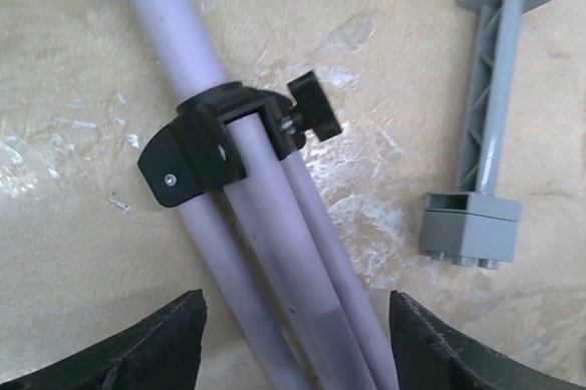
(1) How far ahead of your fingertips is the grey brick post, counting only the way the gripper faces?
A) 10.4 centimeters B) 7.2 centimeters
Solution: B)
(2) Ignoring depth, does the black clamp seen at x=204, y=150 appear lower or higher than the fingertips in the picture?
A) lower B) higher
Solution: B)
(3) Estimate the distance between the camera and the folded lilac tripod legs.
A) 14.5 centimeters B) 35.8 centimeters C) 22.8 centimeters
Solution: A)
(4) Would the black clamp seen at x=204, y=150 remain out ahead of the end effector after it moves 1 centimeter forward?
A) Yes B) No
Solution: A)
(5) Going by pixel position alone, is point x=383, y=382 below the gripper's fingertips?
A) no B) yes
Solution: B)
